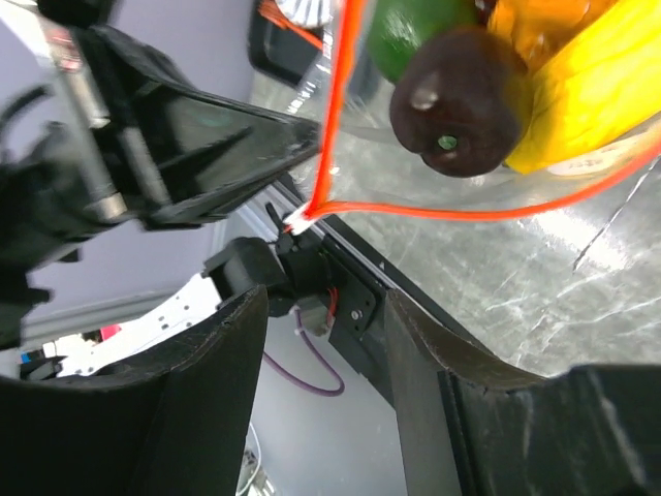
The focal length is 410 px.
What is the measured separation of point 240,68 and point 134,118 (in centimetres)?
47.1

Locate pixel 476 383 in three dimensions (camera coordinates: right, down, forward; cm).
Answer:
(2.1, 2.1, 6.2)

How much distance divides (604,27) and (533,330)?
0.24m

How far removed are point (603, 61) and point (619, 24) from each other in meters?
0.01

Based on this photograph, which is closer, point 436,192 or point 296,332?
point 436,192

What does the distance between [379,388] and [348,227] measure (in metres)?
0.20

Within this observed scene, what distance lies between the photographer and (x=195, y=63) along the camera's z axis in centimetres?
57.2

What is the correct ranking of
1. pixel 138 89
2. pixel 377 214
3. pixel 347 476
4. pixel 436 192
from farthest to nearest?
pixel 347 476 → pixel 377 214 → pixel 436 192 → pixel 138 89

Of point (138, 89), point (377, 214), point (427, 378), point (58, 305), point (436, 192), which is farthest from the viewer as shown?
point (58, 305)

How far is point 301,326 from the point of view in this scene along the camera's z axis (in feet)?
1.92

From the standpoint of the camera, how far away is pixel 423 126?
0.19 metres

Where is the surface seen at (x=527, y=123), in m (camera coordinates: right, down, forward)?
(0.091, -0.059, 0.195)

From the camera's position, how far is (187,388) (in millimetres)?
73

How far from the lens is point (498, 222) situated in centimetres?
35.2

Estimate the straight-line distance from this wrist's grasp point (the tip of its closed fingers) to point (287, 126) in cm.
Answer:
8.8

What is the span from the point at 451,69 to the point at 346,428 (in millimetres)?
496

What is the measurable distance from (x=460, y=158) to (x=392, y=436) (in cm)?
39.2

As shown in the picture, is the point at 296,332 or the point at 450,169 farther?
the point at 296,332

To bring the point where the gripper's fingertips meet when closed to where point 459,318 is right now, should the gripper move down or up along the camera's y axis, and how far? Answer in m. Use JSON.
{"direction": "down", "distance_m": 0.053}

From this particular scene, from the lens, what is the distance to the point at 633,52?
0.17 meters

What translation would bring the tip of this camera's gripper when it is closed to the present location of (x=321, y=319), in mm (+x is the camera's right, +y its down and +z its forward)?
(-17, 80, 394)

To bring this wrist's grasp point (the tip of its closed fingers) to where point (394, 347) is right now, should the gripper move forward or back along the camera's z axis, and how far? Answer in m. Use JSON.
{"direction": "back", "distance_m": 0.028}

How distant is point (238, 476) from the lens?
0.359 feet

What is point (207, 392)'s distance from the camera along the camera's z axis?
0.08 meters

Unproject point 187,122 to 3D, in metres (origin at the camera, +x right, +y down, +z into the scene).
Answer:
(-0.075, -0.061, 0.200)

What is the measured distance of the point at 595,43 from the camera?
6.89 inches

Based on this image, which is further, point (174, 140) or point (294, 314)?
point (294, 314)
